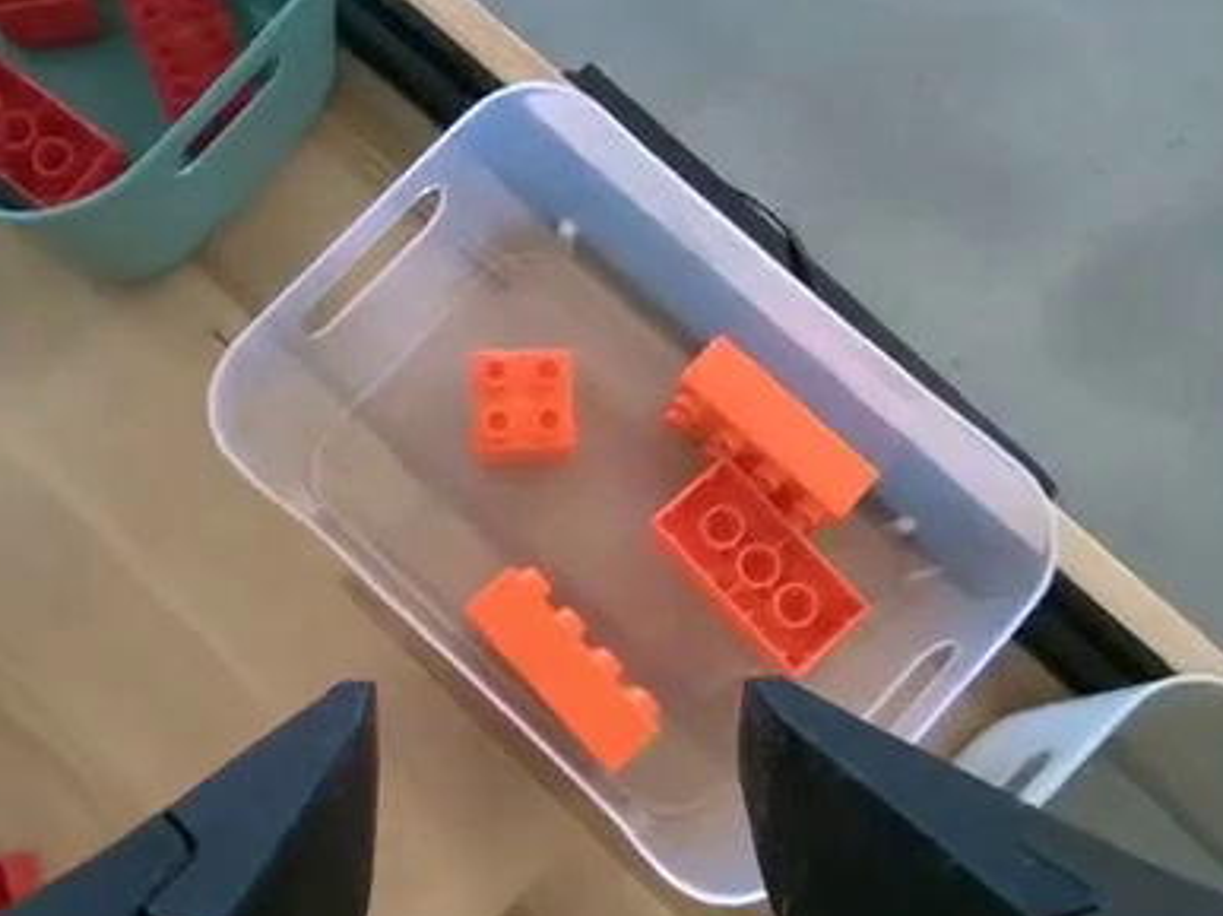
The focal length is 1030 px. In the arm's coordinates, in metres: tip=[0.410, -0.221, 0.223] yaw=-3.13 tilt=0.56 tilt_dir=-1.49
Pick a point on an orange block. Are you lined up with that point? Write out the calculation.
Orange block: at (568, 670)
Going straight down, the gripper lands at: (536, 742)
Error right in the image: about 0.009 m
Error up in the image: about 0.021 m
Image right, in the arm's axes = (cos(yaw), sin(yaw)) = (cos(-3.13), sin(-3.13)) = (-1.000, -0.012)
Image up, in the arm's axes = (-sin(yaw), cos(yaw)) = (0.012, -1.000)
Move = error right * image right + error up * image up = 0.009 * (-1.000, -0.012) + 0.021 * (0.012, -1.000) = (-0.009, -0.021) m
New position = tip + move = (0.410, -0.221) + (-0.009, -0.021) = (0.401, -0.242) m
Length of the move = sqrt((-0.009)^2 + (-0.021)^2) = 0.023 m
Lined up (within 0.02 m)? 0.023 >= 0.02, so no
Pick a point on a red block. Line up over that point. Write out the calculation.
Red block: at (49, 160)
Going straight down, the gripper lands at: (536, 742)
Error right in the image: about -0.163 m
Error up in the image: about 0.193 m
Image right, in the arm's axes = (cos(yaw), sin(yaw)) = (cos(-3.13), sin(-3.13)) = (-1.000, -0.012)
Image up, in the arm's axes = (-sin(yaw), cos(yaw)) = (0.012, -1.000)
Move = error right * image right + error up * image up = -0.163 * (-1.000, -0.012) + 0.193 * (0.012, -1.000) = (0.165, -0.191) m
New position = tip + move = (0.410, -0.221) + (0.165, -0.191) = (0.575, -0.412) m
Length of the move = sqrt(0.165^2 + (-0.191)^2) = 0.252 m
Lined up already (within 0.02 m)? 0.252 >= 0.02, so no
